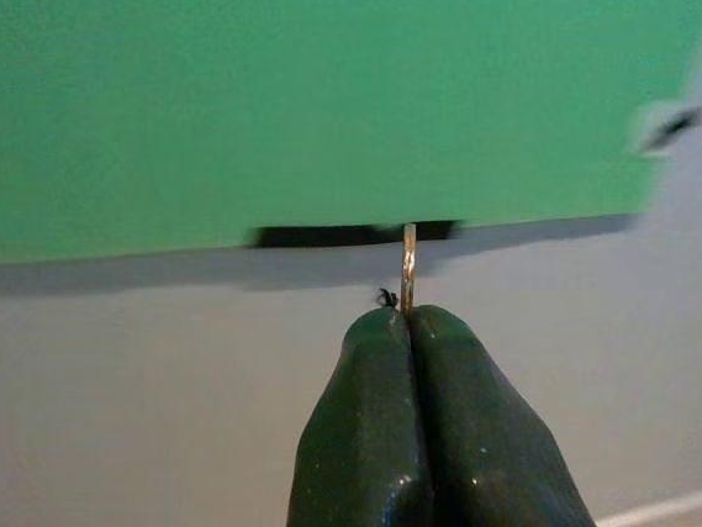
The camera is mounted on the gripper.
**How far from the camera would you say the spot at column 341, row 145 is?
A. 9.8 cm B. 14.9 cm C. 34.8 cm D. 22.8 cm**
C

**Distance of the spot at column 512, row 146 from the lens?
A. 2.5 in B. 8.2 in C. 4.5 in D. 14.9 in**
D

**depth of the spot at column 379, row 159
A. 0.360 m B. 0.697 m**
A

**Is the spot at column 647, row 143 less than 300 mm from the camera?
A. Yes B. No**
B

